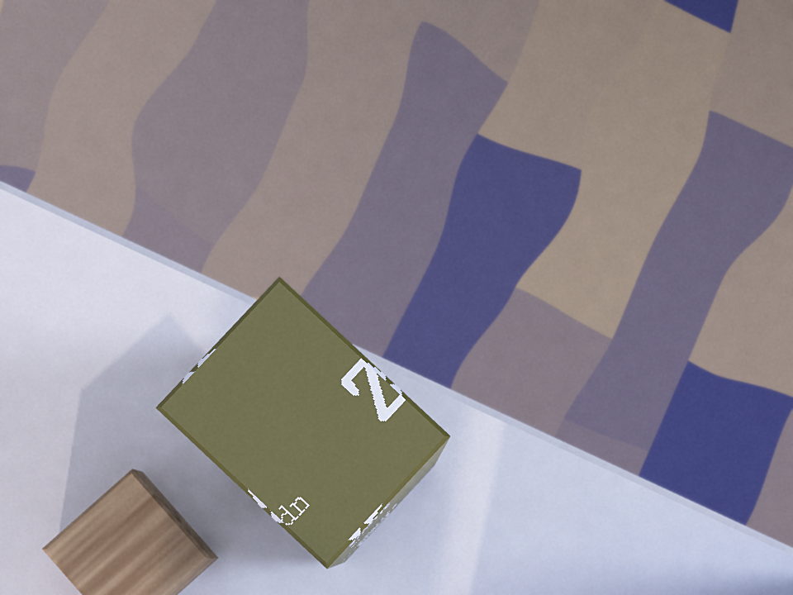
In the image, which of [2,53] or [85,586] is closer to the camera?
[85,586]

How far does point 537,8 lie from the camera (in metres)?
1.448

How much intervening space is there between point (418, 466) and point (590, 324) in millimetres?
948

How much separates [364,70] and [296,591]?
2.611ft

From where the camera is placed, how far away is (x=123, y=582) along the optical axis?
2.117 ft

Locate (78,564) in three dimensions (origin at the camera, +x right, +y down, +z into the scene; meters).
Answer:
(-0.078, 0.065, 0.646)

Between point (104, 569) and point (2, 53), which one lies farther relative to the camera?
point (2, 53)

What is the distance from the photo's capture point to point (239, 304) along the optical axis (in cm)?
68.1

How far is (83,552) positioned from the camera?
2.119ft

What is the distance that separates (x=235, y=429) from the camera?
0.491 metres

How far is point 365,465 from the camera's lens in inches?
19.30

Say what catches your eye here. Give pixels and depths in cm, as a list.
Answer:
- box [306,425]: 49.1 cm

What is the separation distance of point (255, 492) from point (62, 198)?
96.5 cm

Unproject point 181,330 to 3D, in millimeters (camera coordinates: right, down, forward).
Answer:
(-55, 8, 680)

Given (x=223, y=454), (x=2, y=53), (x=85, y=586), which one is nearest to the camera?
(x=223, y=454)

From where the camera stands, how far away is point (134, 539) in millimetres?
646

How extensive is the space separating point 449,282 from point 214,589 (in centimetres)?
76.8

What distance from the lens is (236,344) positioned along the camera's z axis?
49.2cm
